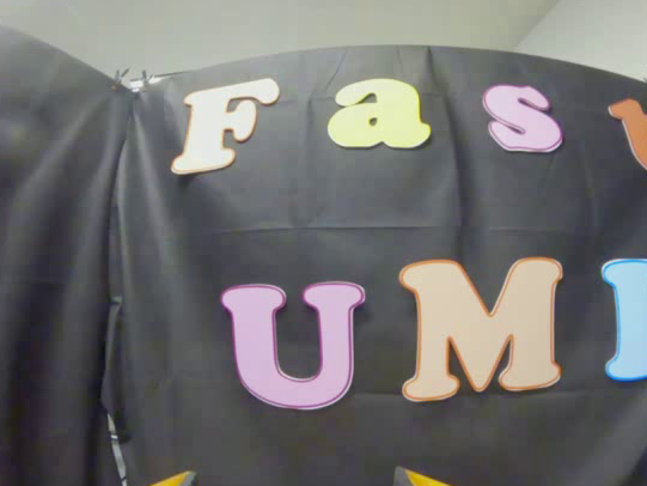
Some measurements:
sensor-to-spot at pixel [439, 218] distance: 31.7 inches
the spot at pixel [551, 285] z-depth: 28.3 inches
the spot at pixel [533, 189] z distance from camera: 31.0 inches
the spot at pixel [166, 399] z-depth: 31.3 inches
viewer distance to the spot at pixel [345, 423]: 28.1 inches
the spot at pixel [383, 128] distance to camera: 35.0 inches
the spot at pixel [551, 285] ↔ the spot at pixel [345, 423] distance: 21.5 inches
